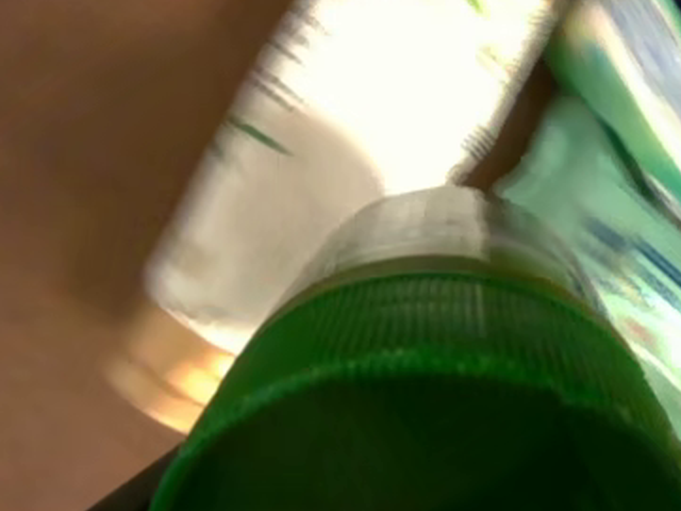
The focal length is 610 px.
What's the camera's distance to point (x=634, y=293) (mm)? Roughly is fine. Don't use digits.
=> One hundred seventy-two millimetres.
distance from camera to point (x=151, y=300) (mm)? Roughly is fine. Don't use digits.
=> One hundred eighty-two millimetres.
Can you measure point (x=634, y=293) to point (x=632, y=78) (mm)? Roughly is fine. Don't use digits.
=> Sixty-two millimetres.
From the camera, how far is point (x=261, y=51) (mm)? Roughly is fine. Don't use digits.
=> Two hundred seventeen millimetres.
